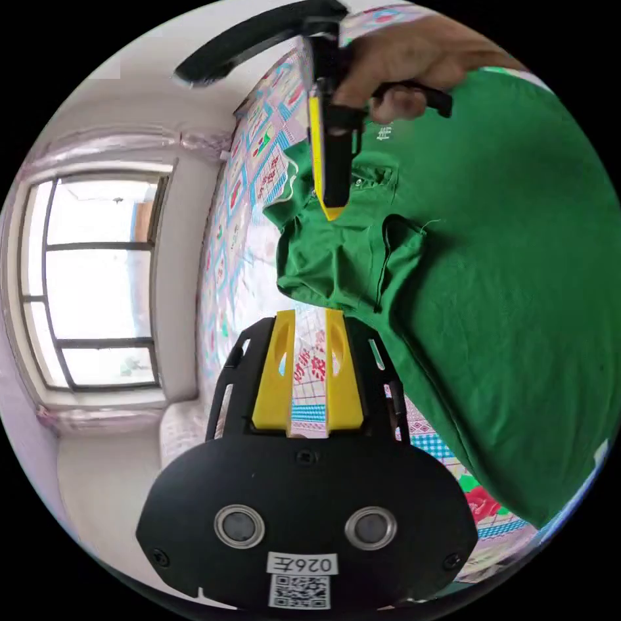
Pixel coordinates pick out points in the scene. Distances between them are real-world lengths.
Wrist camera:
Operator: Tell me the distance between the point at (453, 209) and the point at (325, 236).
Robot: approx. 19.2 centimeters
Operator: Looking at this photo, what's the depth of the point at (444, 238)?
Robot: approx. 17.0 centimeters
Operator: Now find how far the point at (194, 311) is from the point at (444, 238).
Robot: approx. 188.5 centimeters
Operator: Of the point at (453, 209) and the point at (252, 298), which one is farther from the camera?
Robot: the point at (252, 298)
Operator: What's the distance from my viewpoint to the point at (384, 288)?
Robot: approx. 21.6 centimeters
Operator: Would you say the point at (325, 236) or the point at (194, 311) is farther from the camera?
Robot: the point at (194, 311)
